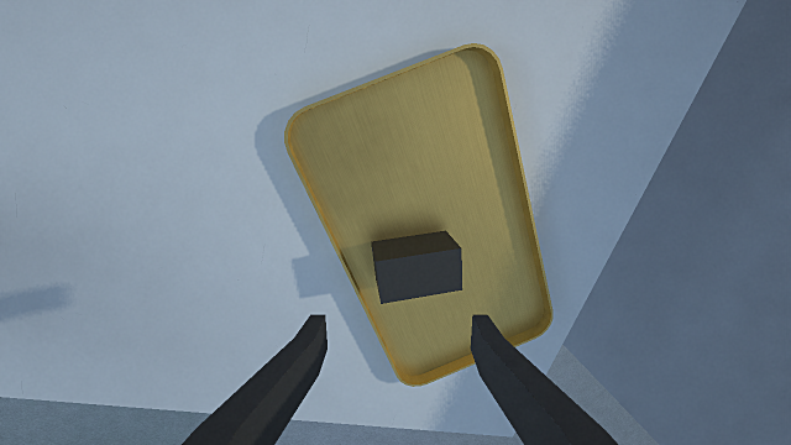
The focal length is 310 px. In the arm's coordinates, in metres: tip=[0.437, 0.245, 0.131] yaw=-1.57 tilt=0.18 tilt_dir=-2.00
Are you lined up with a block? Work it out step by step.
Block: pixel (417, 266)
Spot straight below the gripper: (369, 220)
Offset right in the image ≈ 0.036 m
Offset up in the image ≈ -0.029 m
Image right, in the arm's axes = (cos(yaw), sin(yaw)) = (cos(-1.57), sin(-1.57)) = (0.001, -1.000)
Image up, in the arm's axes = (-sin(yaw), cos(yaw)) = (1.000, 0.001)
Move = offset right × image right + offset up × image up = 0.036 × (0.001, -1.000) + (-0.029) × (1.000, 0.001) = (-0.029, -0.036) m
Target = tip + move = (0.437, 0.245) + (-0.029, -0.036) = (0.408, 0.209) m
Distance to move = √((-0.029)² + (-0.036)²) = 0.046 m
Lined up (within 0.02 m)? 0.046 ≥ 0.02, so no
